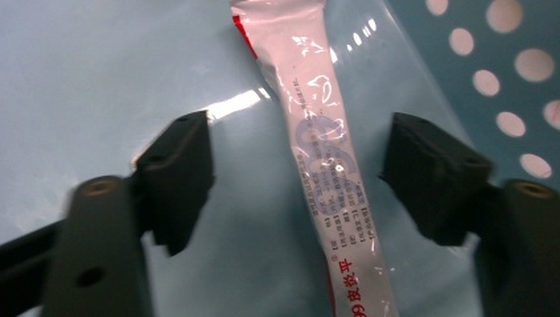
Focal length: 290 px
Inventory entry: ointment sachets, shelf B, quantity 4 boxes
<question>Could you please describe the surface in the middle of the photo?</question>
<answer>It is a smooth, shiny, pale blue-grey surface that reflects the light.</answer>
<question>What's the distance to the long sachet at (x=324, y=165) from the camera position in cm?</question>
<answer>9.0 cm</answer>
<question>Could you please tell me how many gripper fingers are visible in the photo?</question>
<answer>Two gripper fingers</answer>
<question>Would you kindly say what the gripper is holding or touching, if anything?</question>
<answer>The gripper doesn't appear to be holding anything, as its jaws are open.</answer>
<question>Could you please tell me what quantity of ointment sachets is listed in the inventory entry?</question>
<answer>4 boxes</answer>
